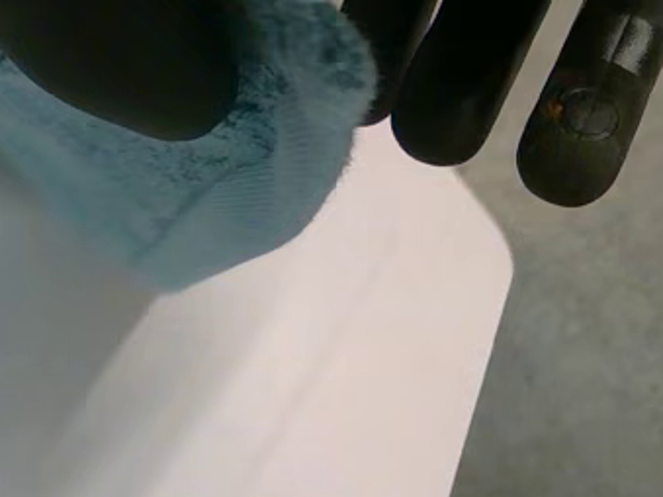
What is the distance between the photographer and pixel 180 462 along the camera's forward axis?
372mm

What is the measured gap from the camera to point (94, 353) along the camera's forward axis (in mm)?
363

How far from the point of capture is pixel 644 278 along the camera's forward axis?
0.757 metres

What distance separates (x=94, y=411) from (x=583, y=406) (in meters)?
0.637

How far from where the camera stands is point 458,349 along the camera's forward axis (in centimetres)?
61.1

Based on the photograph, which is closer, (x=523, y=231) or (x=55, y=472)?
(x=55, y=472)

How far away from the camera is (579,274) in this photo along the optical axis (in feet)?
2.561

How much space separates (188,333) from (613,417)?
59.2 centimetres

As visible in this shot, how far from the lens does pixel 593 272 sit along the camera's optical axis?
0.775 meters

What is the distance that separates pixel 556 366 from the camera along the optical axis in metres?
0.842

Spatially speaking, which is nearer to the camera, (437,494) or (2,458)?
(2,458)

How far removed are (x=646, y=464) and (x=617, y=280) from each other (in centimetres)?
22.9

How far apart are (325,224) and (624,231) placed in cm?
34.4

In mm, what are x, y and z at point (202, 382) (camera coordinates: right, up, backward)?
(-66, -68, -402)

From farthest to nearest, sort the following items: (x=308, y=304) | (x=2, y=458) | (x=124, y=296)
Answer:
(x=308, y=304) > (x=124, y=296) > (x=2, y=458)

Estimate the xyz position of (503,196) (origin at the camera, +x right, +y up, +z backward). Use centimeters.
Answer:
(17.2, 5.3, -76.9)

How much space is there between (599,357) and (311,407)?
0.465 meters

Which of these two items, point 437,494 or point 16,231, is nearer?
point 16,231

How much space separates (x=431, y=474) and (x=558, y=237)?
34.0 centimetres

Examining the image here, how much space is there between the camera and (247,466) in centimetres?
40.0

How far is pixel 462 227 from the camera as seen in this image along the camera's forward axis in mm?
718

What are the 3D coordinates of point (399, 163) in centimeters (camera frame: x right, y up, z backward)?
(6.1, 7.7, -69.1)

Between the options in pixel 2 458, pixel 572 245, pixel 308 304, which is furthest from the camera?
pixel 572 245
